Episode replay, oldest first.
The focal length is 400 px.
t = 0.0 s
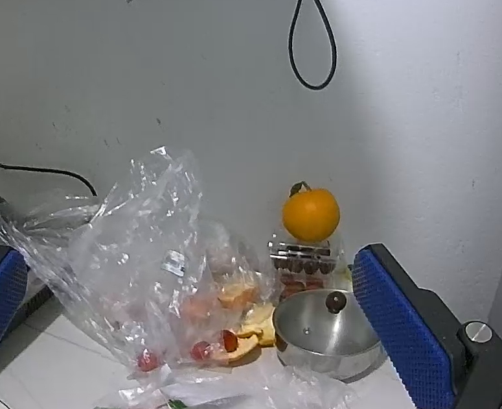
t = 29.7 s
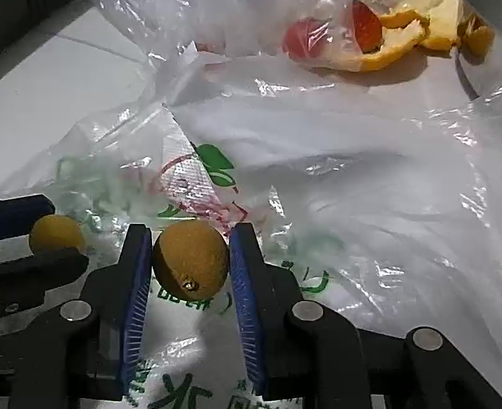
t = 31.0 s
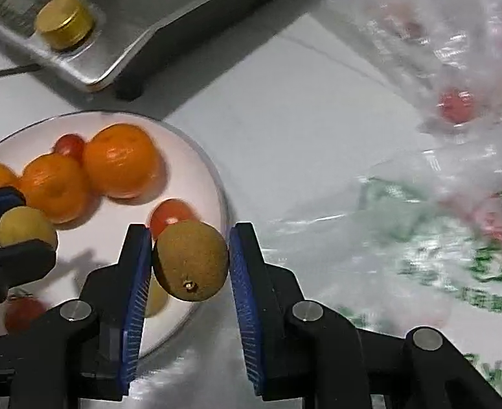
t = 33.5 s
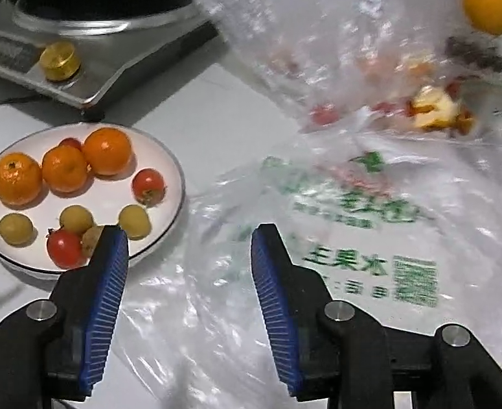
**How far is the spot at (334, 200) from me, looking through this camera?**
The spot at (334, 200) sits 37.2 cm from the camera.

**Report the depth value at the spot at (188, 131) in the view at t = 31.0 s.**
The spot at (188, 131) in the view at t = 31.0 s is at a depth of 28.5 cm.

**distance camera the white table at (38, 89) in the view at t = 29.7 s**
The z-distance from the camera to the white table at (38, 89) in the view at t = 29.7 s is 27.7 cm.

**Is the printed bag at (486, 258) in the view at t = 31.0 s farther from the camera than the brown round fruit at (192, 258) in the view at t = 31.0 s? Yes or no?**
yes

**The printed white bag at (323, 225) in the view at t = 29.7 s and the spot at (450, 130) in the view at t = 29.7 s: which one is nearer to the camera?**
Looking at the printed white bag at (323, 225) in the view at t = 29.7 s and the spot at (450, 130) in the view at t = 29.7 s, what sits nearer the lens is the spot at (450, 130) in the view at t = 29.7 s.

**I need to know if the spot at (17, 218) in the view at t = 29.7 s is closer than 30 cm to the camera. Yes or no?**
yes

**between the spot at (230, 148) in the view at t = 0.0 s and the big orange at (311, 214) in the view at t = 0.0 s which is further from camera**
Of the spot at (230, 148) in the view at t = 0.0 s and the big orange at (311, 214) in the view at t = 0.0 s, the one farther from the camera is the spot at (230, 148) in the view at t = 0.0 s.

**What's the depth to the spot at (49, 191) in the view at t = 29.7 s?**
The estimated depth of the spot at (49, 191) in the view at t = 29.7 s from the camera is 19.6 cm.

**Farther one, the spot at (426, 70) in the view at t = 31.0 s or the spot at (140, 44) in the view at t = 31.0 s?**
From the camera's viewpoint, the farther of the spot at (426, 70) in the view at t = 31.0 s and the spot at (140, 44) in the view at t = 31.0 s is the spot at (426, 70) in the view at t = 31.0 s.

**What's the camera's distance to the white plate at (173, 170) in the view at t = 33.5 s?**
Seen from the camera, the white plate at (173, 170) in the view at t = 33.5 s lies at a depth of 33.4 cm.

